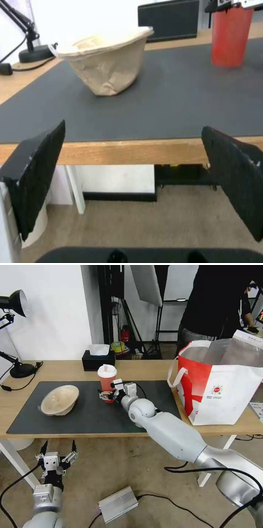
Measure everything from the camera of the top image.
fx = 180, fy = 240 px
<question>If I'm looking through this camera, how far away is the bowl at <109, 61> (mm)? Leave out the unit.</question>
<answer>248</answer>
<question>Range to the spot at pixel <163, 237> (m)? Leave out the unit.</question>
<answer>0.966</answer>
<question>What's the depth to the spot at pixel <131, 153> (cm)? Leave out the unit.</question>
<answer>20.3</answer>
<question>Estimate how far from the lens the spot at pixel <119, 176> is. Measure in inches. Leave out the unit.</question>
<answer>44.3</answer>
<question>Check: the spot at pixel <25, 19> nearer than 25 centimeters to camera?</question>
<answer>No</answer>
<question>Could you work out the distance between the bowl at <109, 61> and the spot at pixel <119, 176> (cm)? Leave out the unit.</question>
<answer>92.4</answer>
